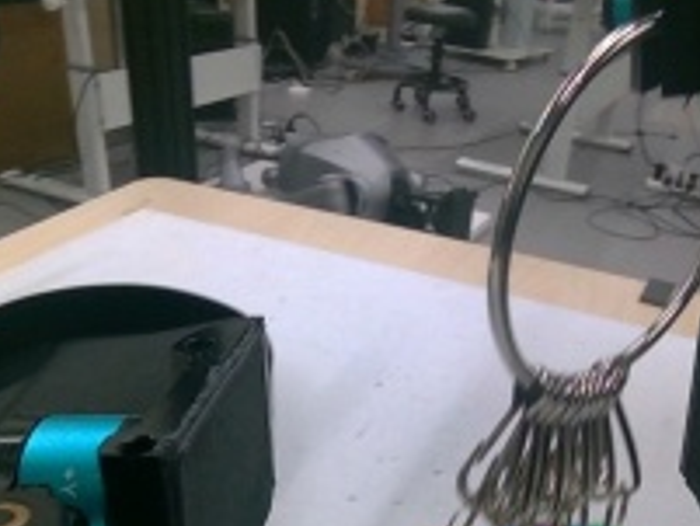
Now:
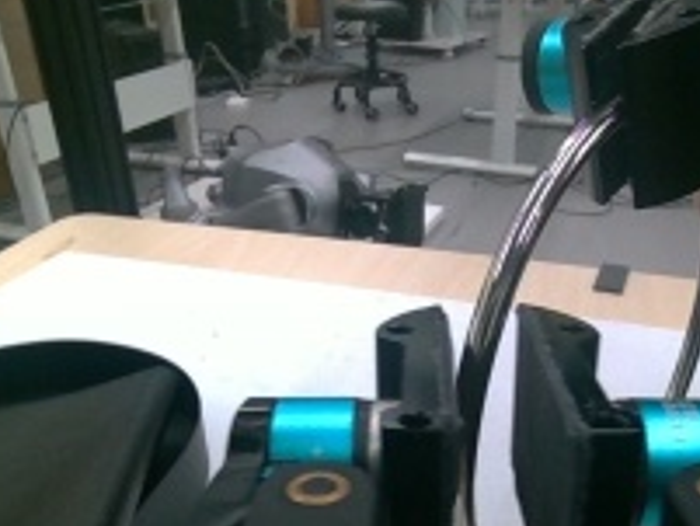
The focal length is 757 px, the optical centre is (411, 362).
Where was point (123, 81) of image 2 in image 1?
[197, 59]
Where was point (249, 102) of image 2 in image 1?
[310, 92]
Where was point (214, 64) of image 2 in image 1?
[280, 52]
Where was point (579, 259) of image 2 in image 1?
[626, 271]
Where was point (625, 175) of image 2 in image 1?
moved
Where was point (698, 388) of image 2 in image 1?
out of view
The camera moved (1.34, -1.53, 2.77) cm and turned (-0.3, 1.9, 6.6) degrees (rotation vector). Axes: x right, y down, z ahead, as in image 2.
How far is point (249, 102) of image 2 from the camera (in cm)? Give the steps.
Same point in image 1: (310, 92)
Lens distortion: small
With the camera's turn undone = (310, 92) rotated by (0.3, -1.9, -6.6) degrees = (253, 101)
Disparity in x = 253 − 249 = 4 px, too small to triangulate
Depth by eye ≈ 342.0 cm
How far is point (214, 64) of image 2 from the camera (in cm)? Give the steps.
Same point in image 1: (280, 52)
Lens distortion: small
With the camera's turn undone = (280, 52) rotated by (0.3, -1.9, -6.6) degrees = (218, 64)
Disparity in x = 218 − 214 = 4 px, too small to triangulate
Depth by eye ≈ 347.8 cm
